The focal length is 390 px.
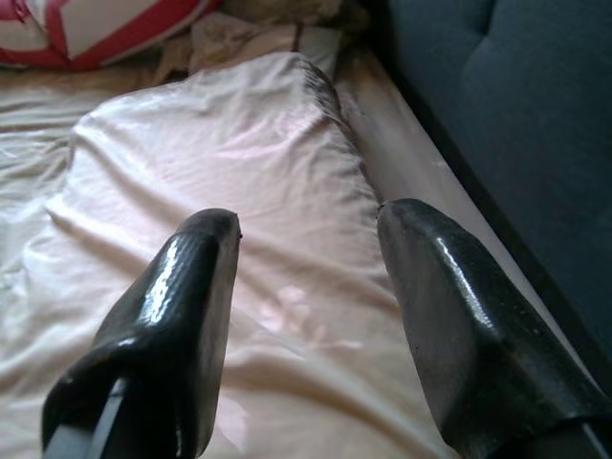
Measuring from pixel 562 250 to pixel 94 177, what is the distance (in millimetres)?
503

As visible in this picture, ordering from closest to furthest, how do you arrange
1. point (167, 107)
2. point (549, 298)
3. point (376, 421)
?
1. point (376, 421)
2. point (549, 298)
3. point (167, 107)

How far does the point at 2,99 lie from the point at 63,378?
0.983 meters

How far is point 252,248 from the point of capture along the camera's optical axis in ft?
1.011

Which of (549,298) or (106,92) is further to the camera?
(106,92)

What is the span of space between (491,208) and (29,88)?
92.6 centimetres

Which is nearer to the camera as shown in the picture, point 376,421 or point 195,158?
point 376,421

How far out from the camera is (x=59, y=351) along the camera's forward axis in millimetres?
283

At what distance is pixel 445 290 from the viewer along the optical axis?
0.067 metres

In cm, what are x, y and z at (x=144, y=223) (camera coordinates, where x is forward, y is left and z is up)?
(36.2, 15.1, 0.2)

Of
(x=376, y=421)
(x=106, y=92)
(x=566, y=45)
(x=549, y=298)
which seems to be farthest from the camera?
(x=106, y=92)

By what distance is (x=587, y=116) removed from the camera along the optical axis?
30.8 centimetres

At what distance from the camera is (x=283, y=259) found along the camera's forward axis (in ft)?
0.966

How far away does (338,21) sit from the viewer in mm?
759

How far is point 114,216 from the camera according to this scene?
379mm

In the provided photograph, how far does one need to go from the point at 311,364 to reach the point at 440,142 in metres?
0.474

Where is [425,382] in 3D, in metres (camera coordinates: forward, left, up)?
(0.079, -0.024, -0.032)

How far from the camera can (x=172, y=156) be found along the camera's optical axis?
0.438 metres

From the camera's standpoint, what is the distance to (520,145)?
0.396 meters

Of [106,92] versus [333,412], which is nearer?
[333,412]

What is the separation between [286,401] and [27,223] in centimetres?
50.9

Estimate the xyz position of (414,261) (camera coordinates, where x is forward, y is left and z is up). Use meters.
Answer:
(0.081, -0.023, -0.008)

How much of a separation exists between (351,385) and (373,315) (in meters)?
0.051
